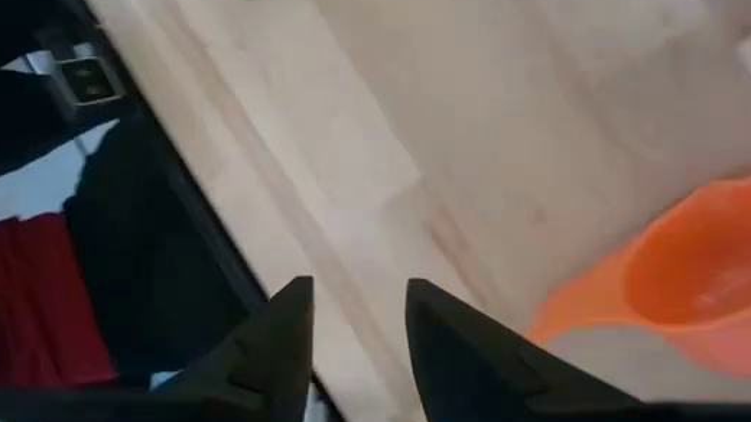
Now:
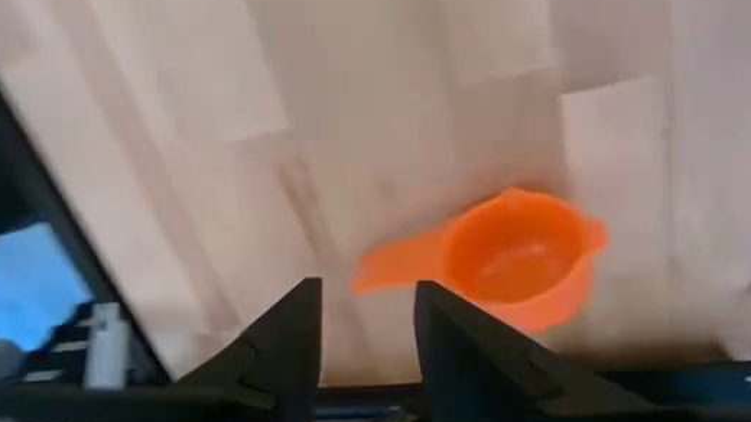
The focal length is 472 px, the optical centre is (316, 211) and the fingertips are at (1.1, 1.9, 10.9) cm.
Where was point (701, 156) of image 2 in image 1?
out of view
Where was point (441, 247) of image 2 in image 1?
[621, 273]
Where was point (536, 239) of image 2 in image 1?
out of view
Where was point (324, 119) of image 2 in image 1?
[454, 159]
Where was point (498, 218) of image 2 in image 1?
[699, 222]
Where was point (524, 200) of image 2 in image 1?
[732, 190]
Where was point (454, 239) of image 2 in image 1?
[639, 260]
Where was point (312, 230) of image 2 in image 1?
[474, 282]
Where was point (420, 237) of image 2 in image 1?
[598, 268]
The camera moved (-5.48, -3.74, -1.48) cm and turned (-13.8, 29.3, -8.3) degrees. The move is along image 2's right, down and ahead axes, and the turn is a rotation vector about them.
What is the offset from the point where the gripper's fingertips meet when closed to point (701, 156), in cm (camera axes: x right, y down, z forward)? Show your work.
In image 1: out of view, so can't triangulate
Depth by eye ≈ 23.7 cm
Right of the camera ≈ 19.6 cm
Down from the camera ≈ -2.8 cm
From the fingertips = (right, down, depth) - fingertips = (19.6, -2.8, 23.7) - (1.1, 1.9, 10.9) = (18.5, -4.7, 12.8) cm
Between the fingers? no
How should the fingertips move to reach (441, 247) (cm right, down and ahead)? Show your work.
In image 1: (621, 273)
Lens distortion: small
Without the rotation = (621, 273) rotated by (13.8, -29.3, 8.3) degrees = (342, 176)
Disparity in x = 342 - 441 = -99 px
Pixels from centre = 342 - 316 = 26 px
Depth = (focal length × move right - pixels from centre × move ahead) / disparity = (472 × (-5.48) - 26 × (-1.48)) / (-99) = (-2586.56 - (-38.48)) / (-99) = -2548.08 / (-99) = 25.7 cm
Right of the camera = (x - centre x) × depth / focal length = (441 - 316) × 25.7 / 472 = 6.8 cm
Down from the camera = (y - centre y) × depth / focal length = (247 - 211) × 25.7 / 472 = 2.0 cm
From the fingertips = (right, down, depth) - fingertips = (6.8, 2.0, 25.7) - (1.1, 1.9, 10.9) = (5.7, 0.1, 14.8) cm
Between the fingers? no
